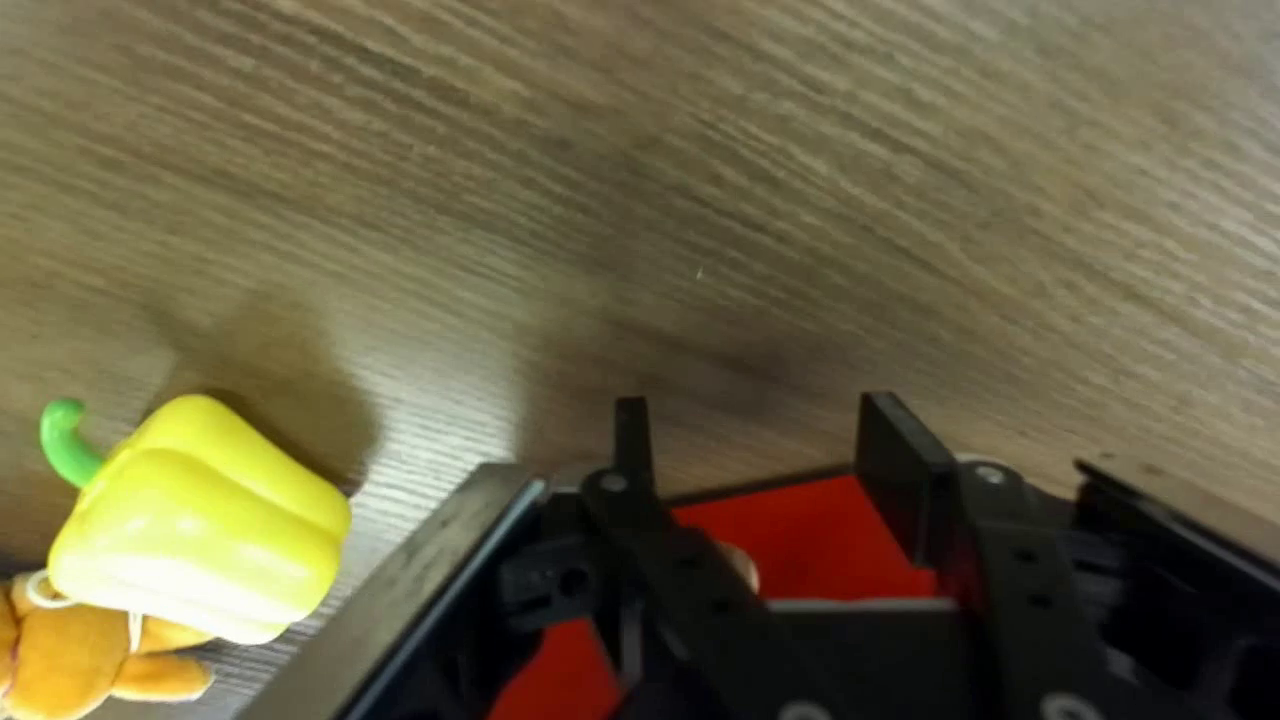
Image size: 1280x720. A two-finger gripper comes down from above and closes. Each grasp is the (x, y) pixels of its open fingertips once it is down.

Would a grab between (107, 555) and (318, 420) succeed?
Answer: Yes

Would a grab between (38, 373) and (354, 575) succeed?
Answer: Yes

